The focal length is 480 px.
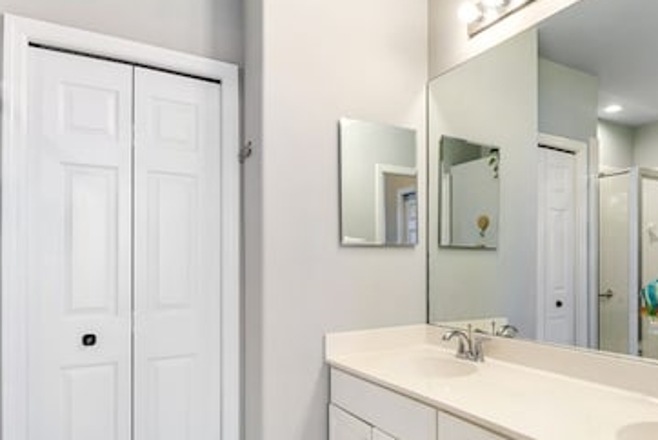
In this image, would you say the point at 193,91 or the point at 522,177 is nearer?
the point at 522,177

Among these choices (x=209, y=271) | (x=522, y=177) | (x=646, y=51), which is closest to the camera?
(x=646, y=51)

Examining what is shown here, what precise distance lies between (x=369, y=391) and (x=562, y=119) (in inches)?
47.4

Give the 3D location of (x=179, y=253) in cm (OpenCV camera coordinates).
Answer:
(-61, 15, 214)

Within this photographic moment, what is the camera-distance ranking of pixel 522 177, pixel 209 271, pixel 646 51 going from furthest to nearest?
1. pixel 209 271
2. pixel 522 177
3. pixel 646 51

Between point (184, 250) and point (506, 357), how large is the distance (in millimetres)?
1419

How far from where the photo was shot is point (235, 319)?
2.17 m

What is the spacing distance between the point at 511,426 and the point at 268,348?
1.09m

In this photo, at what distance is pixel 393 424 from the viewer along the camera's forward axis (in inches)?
59.8

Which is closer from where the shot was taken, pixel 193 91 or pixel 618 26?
pixel 618 26

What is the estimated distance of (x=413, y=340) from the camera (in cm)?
218

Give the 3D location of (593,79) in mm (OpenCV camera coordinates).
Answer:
(898, -475, 1526)

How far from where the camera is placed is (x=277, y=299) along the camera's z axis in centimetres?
195

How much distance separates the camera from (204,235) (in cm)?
217

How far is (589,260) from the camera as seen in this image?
4.87 feet

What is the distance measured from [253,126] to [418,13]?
1.02 metres

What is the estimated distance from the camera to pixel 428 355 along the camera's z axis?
200 centimetres

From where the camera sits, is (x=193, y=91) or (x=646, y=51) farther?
(x=193, y=91)

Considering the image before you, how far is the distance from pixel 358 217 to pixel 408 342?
24.9 inches

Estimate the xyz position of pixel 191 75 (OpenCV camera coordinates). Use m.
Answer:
(-0.55, -0.60, 2.22)

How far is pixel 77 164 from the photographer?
202 centimetres

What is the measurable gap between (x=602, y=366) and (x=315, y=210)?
1250mm

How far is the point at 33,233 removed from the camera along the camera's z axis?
6.32 feet
